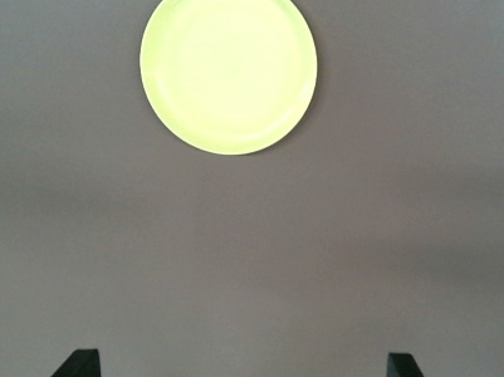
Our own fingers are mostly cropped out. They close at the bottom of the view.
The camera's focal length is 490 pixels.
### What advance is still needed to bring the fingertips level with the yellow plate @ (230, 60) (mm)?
371 mm

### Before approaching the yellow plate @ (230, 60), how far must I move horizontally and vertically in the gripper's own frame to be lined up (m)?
left by 0.039 m, up by 0.152 m

